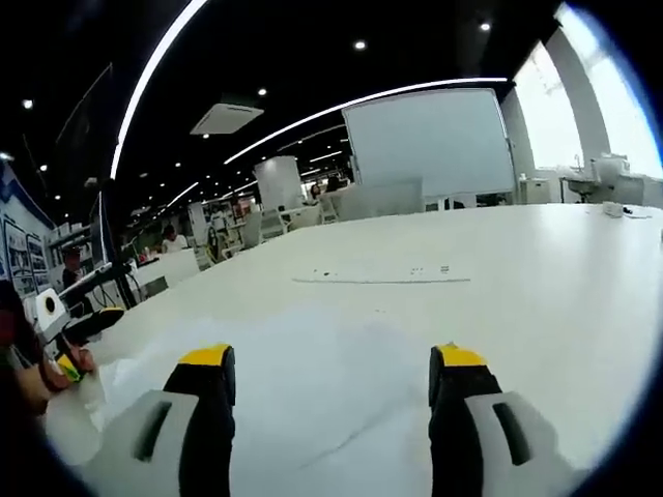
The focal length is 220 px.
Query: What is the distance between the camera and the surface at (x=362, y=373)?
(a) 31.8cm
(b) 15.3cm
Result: b
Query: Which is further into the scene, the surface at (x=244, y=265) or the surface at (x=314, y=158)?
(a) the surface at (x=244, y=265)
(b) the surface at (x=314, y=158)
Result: b
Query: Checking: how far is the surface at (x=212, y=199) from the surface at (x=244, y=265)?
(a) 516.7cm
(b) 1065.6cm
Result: a
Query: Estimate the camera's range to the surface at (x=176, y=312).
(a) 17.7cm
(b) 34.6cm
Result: b
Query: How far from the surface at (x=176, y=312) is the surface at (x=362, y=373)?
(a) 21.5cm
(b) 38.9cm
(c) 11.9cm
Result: b
